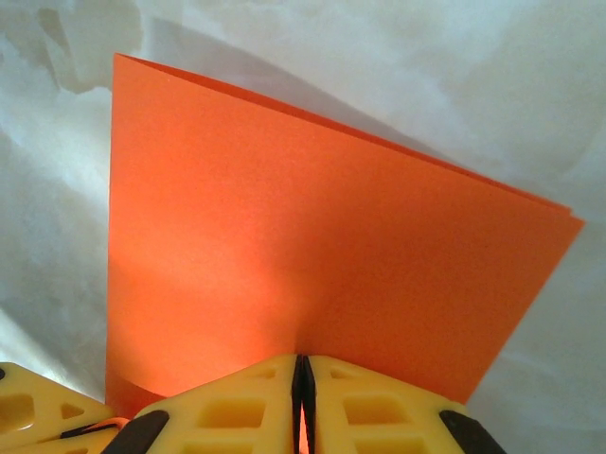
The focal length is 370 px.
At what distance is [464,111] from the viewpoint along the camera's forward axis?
65 millimetres

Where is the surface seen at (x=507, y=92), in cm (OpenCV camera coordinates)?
(3.4, -2.3, 6.1)

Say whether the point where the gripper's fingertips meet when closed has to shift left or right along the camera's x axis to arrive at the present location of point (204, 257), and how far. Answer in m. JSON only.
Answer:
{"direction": "left", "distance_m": 0.025}

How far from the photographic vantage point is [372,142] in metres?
0.07

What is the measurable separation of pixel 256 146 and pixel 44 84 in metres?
0.08

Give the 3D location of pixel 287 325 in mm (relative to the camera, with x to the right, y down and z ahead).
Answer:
(-4, 23, 89)

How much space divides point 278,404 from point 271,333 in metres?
0.03

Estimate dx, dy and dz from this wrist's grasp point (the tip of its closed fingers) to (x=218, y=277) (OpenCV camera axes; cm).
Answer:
(-2.2, -2.4, 0.0)

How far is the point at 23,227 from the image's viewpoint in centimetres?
13.4

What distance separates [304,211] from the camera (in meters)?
0.08

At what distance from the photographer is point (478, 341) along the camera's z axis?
0.239ft

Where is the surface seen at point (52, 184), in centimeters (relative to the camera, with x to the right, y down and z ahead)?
(-8.2, -1.5, 12.0)

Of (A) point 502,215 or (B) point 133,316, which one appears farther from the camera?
(B) point 133,316

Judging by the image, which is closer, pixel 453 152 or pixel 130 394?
pixel 453 152

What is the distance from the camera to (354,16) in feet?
0.23

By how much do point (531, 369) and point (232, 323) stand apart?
0.07 metres

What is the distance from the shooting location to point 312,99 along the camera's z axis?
76mm

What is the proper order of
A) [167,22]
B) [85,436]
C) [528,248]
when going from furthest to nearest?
[85,436] > [167,22] > [528,248]

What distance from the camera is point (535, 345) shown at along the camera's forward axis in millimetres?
69

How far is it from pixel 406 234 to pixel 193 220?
5.1cm

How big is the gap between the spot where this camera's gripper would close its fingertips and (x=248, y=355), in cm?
1.6

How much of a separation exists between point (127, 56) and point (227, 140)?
35mm

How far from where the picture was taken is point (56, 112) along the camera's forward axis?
111 mm

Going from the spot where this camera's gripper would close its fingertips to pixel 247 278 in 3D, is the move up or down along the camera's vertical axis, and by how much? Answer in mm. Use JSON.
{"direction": "up", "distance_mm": 24}

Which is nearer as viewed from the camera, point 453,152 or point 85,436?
point 453,152

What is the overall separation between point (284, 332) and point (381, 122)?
53 mm

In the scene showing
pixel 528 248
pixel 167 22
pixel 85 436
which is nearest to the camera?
pixel 528 248
